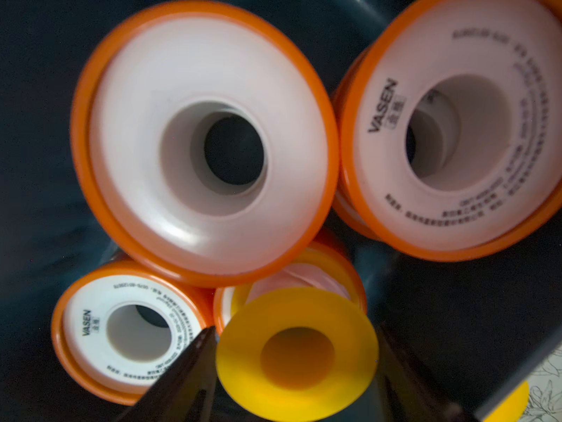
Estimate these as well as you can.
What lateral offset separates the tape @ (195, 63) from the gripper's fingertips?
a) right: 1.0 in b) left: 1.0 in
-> b)
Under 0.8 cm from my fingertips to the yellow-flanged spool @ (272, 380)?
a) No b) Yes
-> a)
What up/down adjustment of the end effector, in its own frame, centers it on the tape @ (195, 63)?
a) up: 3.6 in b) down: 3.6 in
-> a)
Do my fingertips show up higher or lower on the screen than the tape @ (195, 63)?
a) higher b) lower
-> b)
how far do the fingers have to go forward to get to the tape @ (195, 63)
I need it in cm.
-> 0.6 cm.
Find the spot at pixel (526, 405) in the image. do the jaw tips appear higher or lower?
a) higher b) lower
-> a)
